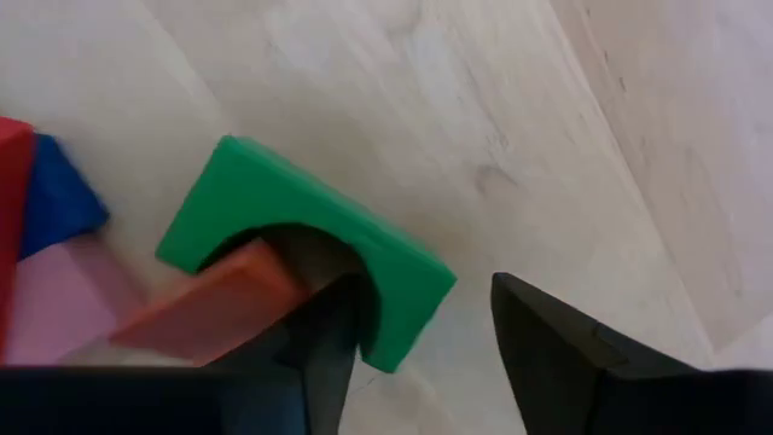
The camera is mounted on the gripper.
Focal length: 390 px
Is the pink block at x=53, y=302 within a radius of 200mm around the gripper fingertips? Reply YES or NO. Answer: YES
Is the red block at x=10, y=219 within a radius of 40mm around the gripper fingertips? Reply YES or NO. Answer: NO
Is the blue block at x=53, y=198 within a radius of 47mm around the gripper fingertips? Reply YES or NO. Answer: NO
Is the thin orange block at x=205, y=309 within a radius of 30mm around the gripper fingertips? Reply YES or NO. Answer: NO
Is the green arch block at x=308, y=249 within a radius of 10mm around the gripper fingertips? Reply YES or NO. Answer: NO
